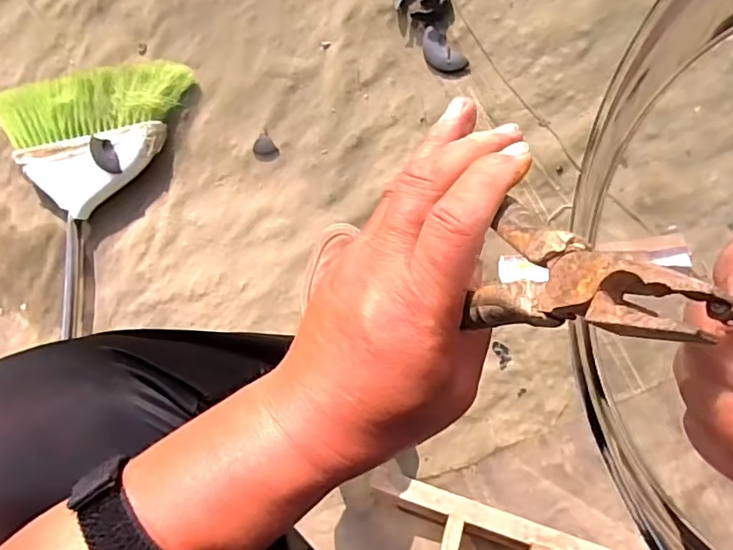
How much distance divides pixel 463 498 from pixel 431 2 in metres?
0.602

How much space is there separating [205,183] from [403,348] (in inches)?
24.26

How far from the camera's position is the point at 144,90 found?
0.721 metres

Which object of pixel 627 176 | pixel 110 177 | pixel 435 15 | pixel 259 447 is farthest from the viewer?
pixel 110 177

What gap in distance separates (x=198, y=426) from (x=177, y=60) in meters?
0.634

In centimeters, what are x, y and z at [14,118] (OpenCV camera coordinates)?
(-49.0, -21.8, 76.2)

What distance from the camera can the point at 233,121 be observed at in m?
0.728

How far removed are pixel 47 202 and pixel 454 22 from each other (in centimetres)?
61.5

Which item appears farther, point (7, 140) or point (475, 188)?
point (7, 140)

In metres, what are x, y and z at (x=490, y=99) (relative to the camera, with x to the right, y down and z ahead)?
(0.150, -0.212, 0.655)

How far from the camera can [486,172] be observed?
8.26 inches

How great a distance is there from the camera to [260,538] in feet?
0.739

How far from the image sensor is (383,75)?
67.8cm

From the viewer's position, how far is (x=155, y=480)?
0.231 metres

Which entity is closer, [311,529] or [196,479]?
[196,479]

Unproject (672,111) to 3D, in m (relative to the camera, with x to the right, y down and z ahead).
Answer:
(0.326, -0.174, 0.576)

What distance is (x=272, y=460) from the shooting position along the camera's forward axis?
0.227 meters

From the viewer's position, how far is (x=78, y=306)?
2.638 ft

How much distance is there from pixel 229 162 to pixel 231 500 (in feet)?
1.918

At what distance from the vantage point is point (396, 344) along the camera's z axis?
0.209m

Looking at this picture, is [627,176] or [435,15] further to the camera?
[435,15]

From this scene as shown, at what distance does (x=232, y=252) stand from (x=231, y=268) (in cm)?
2.3

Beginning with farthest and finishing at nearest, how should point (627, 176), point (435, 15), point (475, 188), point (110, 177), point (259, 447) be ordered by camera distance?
point (110, 177)
point (435, 15)
point (627, 176)
point (259, 447)
point (475, 188)
